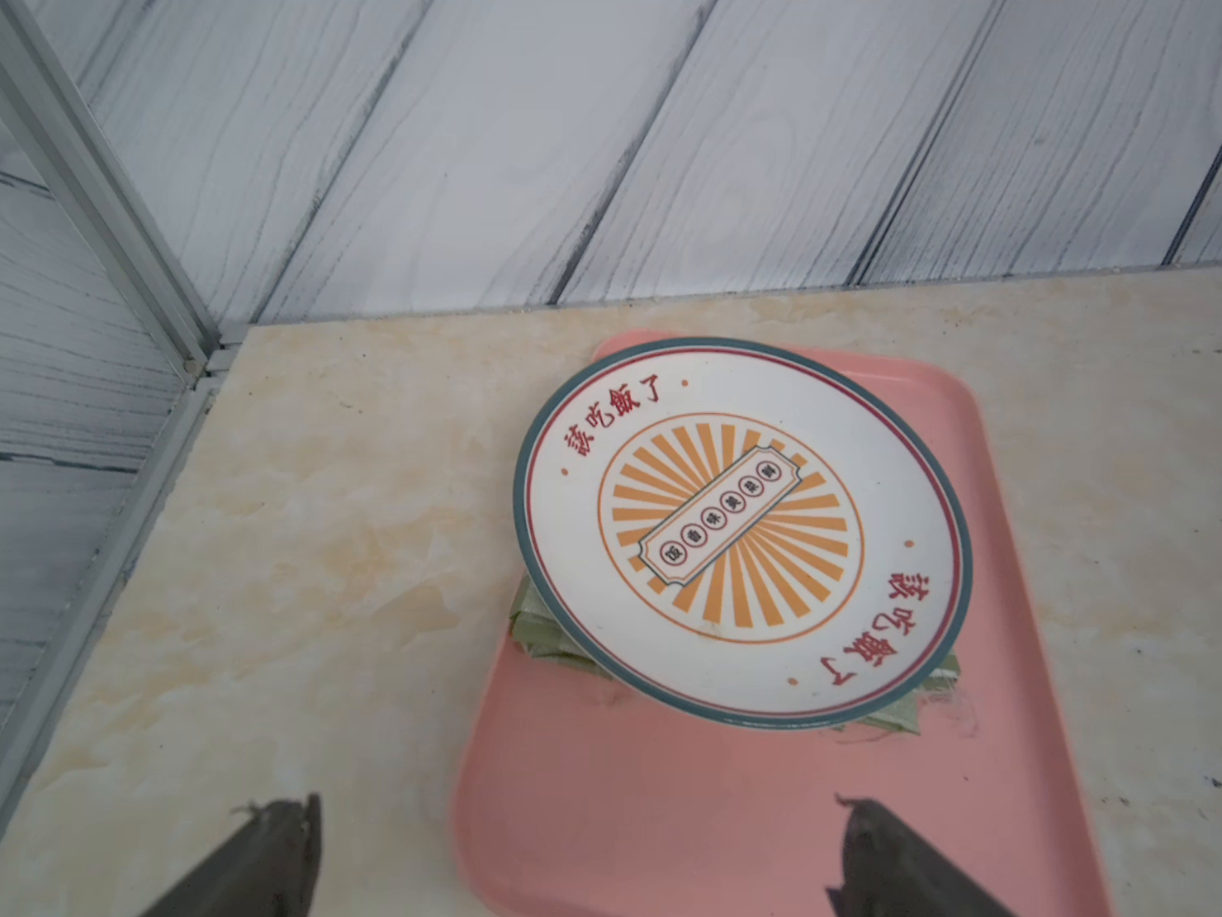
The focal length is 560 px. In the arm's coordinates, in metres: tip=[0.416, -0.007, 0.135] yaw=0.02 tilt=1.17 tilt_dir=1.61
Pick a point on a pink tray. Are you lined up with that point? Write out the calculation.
Pink tray: pixel (648, 829)
Where the gripper would land if lowered straight down: (567, 905)
Offset right in the image ~ 0.029 m
Offset up in the image ~ 0.021 m
Image right, in the arm's axes = (cos(yaw), sin(yaw)) = (cos(0.02), sin(0.02)) = (1.000, 0.020)
Image up, in the arm's axes = (-sin(yaw), cos(yaw)) = (-0.020, 1.000)
Move = offset right * image right + offset up * image up = 0.029 * (1.000, 0.020) + 0.021 * (-0.020, 1.000) = (0.029, 0.022) m
Goal = tip + move = (0.416, -0.007) + (0.029, 0.022) = (0.445, 0.015) m
Distance to move = sqrt(0.029**2 + 0.022**2) = 0.036 m
Lined up (within 0.02 m)? 0.036 >= 0.02, so no
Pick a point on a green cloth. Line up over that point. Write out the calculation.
Green cloth: pixel (538, 633)
Where the gripper would land if lowered straight down: (567, 905)
Offset right in the image ~ -0.010 m
Offset up in the image ~ 0.085 m
Image right, in the arm's axes = (cos(yaw), sin(yaw)) = (cos(0.02), sin(0.02)) = (1.000, 0.020)
Image up, in the arm's axes = (-sin(yaw), cos(yaw)) = (-0.020, 1.000)
Move = offset right * image right + offset up * image up = -0.010 * (1.000, 0.020) + 0.085 * (-0.020, 1.000) = (-0.012, 0.085) m
Goal = tip + move = (0.416, -0.007) + (-0.012, 0.085) = (0.404, 0.078) m
Distance to move = sqrt((-0.012)**2 + 0.085**2) = 0.086 m
Lined up to begin with (within 0.02 m)? 0.086 >= 0.02, so no
